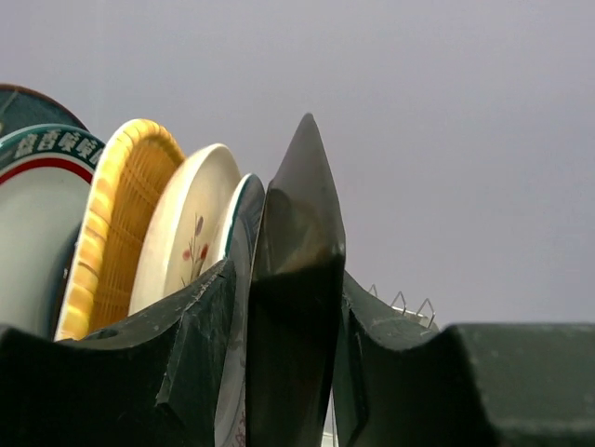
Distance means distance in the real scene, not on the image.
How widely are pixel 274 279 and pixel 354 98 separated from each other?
0.348 m

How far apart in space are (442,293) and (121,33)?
0.517 m

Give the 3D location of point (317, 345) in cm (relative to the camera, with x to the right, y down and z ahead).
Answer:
(0.8, 3.4, 10.6)

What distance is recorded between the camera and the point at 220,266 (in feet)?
0.452

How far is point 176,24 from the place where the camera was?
0.387 metres

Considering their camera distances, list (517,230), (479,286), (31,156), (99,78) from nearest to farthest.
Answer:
(31,156) < (99,78) < (517,230) < (479,286)

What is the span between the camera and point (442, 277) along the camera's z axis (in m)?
0.506

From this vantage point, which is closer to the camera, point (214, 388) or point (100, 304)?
point (214, 388)

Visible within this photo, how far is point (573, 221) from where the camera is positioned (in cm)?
46.8

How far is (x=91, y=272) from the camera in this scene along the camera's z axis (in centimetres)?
14.7

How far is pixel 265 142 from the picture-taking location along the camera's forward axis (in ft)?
1.429

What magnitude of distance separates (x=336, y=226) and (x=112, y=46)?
1.342ft

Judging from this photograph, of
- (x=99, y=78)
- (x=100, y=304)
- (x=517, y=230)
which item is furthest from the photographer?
(x=517, y=230)

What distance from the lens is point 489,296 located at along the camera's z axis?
1.697ft

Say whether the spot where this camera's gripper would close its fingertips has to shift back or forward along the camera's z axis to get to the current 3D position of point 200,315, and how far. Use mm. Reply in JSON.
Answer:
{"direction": "back", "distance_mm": 46}

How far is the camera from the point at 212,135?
433 mm

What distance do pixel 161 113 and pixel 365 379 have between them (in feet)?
1.382

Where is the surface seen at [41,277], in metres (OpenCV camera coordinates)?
(-0.147, 0.029, 0.214)

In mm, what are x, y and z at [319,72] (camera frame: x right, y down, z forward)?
(32, -172, 404)

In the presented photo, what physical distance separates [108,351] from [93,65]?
1.461ft

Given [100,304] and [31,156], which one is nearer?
[100,304]

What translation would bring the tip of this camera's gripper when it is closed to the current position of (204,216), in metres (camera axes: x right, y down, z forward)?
(-0.036, -0.022, 0.026)

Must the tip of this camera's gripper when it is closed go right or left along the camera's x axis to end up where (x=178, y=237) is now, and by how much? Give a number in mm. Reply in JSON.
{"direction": "left", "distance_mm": 41}

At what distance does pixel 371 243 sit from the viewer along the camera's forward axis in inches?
19.09

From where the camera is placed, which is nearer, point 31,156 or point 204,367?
point 204,367

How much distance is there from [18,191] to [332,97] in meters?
0.318

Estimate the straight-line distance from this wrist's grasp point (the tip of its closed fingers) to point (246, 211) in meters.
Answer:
0.053
